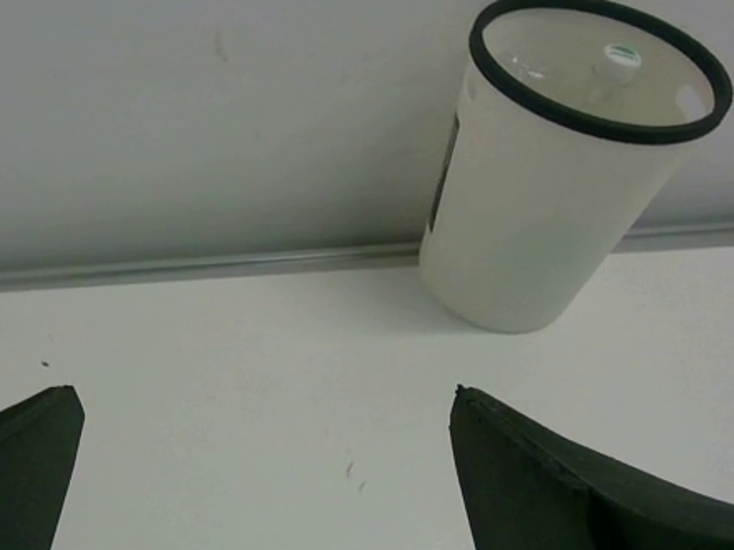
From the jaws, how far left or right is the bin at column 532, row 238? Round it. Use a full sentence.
The left/right displacement of the bin at column 532, row 238 relative to the tool tip is 21 cm right.

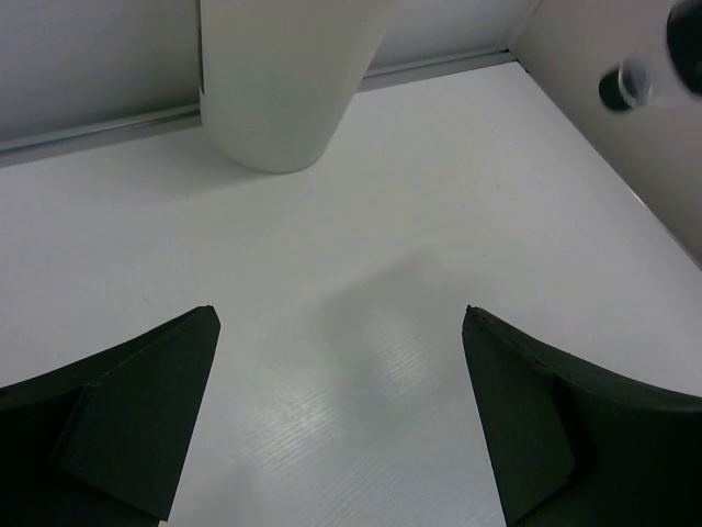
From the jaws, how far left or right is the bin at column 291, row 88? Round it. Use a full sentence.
The left/right displacement of the bin at column 291, row 88 relative to the tool tip is 5 cm left.

